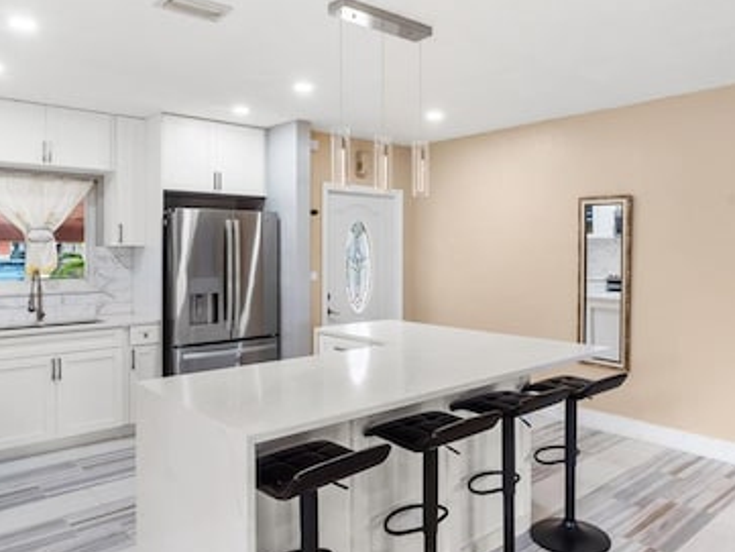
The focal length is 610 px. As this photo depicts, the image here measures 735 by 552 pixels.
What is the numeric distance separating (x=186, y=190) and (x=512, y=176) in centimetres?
273

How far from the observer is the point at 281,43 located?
3.14m

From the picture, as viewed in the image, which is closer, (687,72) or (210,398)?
(210,398)

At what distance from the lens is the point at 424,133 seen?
17.9ft

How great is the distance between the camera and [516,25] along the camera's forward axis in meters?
2.86

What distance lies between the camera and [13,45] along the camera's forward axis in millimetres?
3177

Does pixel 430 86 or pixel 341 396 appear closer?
pixel 341 396

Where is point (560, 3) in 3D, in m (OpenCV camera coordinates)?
(0.84, -1.19, 2.58)

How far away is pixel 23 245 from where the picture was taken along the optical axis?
4633 mm

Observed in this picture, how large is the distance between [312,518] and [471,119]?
3.74 meters

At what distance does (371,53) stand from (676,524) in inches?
117

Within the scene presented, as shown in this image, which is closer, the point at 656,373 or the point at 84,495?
the point at 84,495

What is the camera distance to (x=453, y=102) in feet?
14.4

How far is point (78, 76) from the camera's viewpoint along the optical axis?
3.73 metres

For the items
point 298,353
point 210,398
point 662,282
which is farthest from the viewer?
point 298,353

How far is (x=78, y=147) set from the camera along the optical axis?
459 centimetres

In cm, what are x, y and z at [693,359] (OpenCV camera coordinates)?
(223, 56, 413)

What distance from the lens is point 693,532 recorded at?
3.09 m

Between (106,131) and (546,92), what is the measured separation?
3.28 metres

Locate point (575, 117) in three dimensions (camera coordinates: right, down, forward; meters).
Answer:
(1.66, -1.27, 4.77)

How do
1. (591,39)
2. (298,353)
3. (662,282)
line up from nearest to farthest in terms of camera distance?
(591,39), (662,282), (298,353)

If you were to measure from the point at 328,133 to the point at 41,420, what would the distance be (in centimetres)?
312

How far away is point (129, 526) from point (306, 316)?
2.19 metres
